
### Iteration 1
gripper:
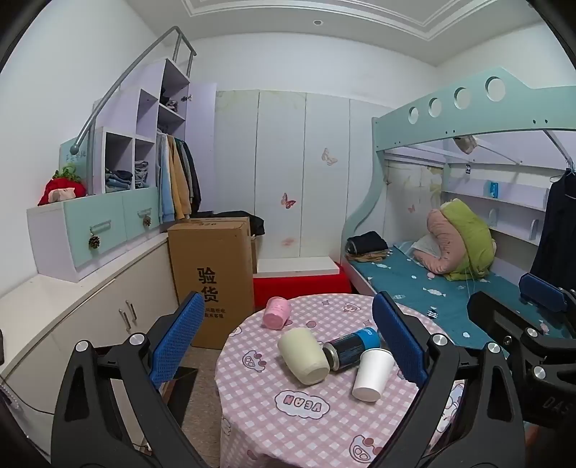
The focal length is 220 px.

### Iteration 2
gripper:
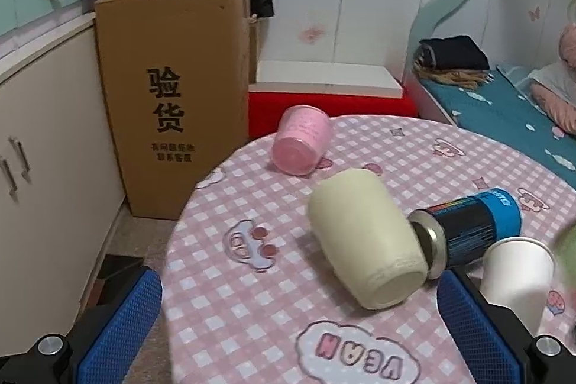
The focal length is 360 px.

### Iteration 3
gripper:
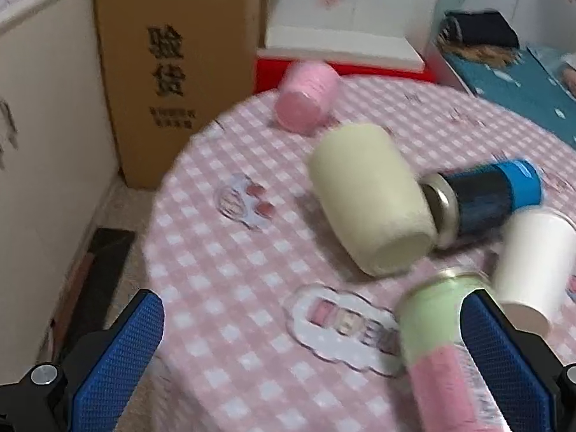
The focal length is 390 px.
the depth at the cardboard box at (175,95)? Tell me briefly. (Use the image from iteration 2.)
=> Depth: 40.3 inches.
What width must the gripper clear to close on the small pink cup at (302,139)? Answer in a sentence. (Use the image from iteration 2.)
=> That'd be about 2.4 inches.
